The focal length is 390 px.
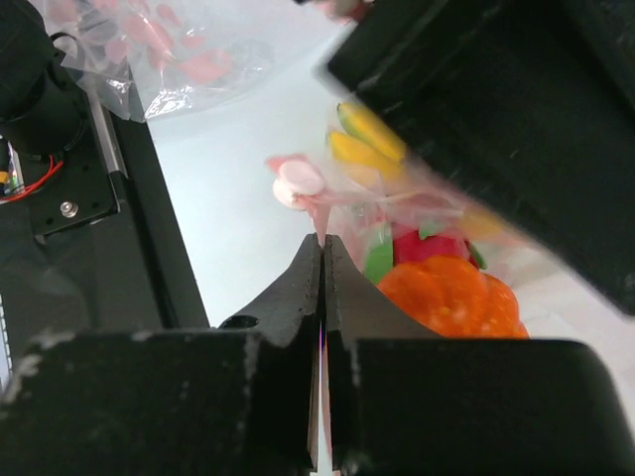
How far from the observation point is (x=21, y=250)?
1.092 feet

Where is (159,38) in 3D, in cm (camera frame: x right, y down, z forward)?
(-18.1, -22.6, 42.6)

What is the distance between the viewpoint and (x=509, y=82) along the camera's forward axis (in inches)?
2.43

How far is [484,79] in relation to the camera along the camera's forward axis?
0.062 metres

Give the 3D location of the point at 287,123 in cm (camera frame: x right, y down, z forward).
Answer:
(-3.6, -12.1, 39.7)

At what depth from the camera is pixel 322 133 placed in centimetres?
39.4

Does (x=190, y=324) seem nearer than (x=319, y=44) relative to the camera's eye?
Yes

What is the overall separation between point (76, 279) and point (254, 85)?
256 mm

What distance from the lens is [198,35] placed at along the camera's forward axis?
1.426 feet

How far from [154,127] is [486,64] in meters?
0.394

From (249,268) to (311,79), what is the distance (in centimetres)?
22.0

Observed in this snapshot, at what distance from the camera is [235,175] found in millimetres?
374

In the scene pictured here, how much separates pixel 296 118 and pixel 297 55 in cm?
8.8

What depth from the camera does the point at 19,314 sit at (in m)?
0.315

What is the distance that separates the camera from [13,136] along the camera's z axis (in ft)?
1.039

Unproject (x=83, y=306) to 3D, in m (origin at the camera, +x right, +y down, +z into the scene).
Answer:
(-0.198, 0.054, 0.319)

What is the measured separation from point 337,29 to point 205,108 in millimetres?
183

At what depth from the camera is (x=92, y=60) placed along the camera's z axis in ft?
1.313

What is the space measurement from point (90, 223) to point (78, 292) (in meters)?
0.062
